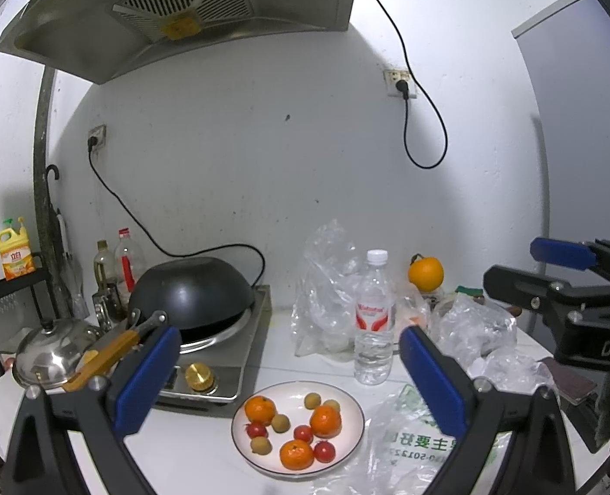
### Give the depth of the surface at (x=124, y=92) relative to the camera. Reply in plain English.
The camera is separated from the surface at (x=124, y=92) by 634 mm.

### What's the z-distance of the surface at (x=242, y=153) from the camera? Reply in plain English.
The surface at (x=242, y=153) has a depth from the camera of 678 mm.

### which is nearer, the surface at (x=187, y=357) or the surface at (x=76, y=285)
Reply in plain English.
Of the surface at (x=187, y=357) and the surface at (x=76, y=285), the one in front from the camera's view is the surface at (x=187, y=357).

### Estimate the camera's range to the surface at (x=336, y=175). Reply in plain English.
The range from the camera to the surface at (x=336, y=175) is 684 mm.

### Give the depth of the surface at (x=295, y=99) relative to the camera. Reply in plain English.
The surface at (x=295, y=99) sits 647 mm from the camera.

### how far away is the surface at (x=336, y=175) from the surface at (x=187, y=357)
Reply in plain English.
Measured in 3D, the distance from the surface at (x=187, y=357) to the surface at (x=336, y=175) is 554 mm.

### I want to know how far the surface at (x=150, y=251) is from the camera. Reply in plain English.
Judging by eye, the surface at (x=150, y=251) is 732 mm from the camera.

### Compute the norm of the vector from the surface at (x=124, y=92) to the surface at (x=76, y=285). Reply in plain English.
A string stretched from the surface at (x=124, y=92) to the surface at (x=76, y=285) would measure 735 mm.

